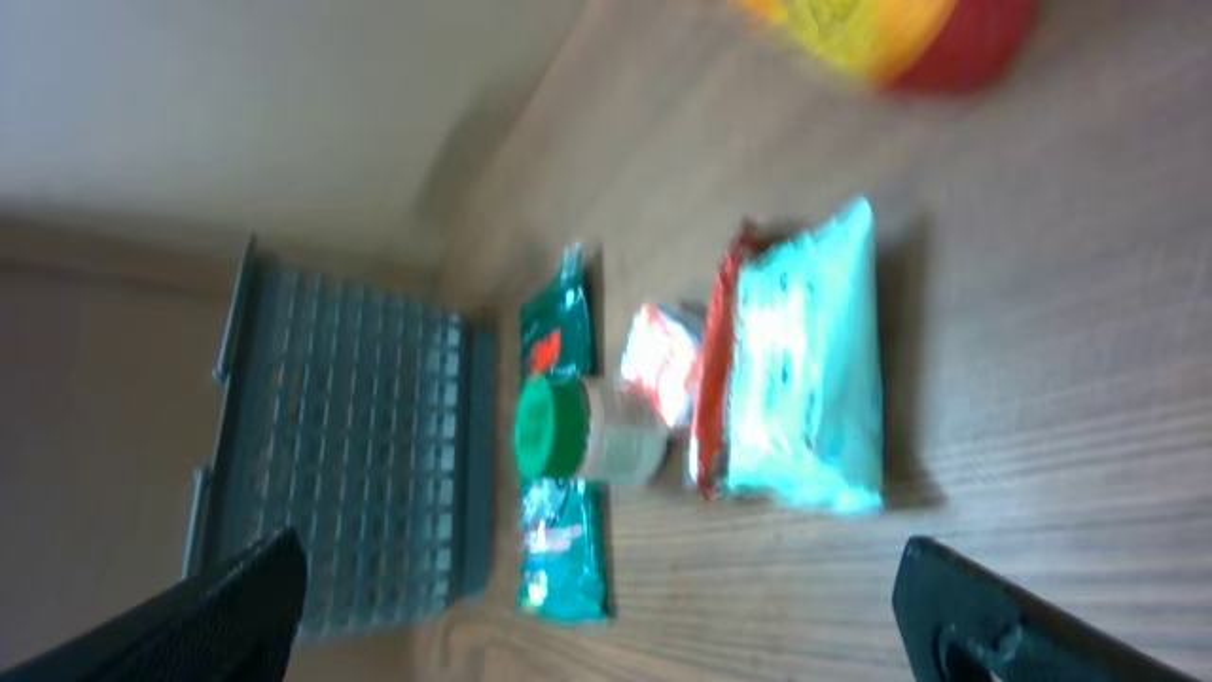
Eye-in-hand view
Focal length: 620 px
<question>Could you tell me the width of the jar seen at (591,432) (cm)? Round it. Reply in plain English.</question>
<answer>The true width of the jar seen at (591,432) is 6 cm.</answer>
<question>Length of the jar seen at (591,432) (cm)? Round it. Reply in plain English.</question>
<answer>Lengthwise, the jar seen at (591,432) comes in at around 10 cm.</answer>
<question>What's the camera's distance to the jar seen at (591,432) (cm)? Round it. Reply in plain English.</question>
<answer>The jar seen at (591,432) has a depth from the camera of 37 cm.</answer>
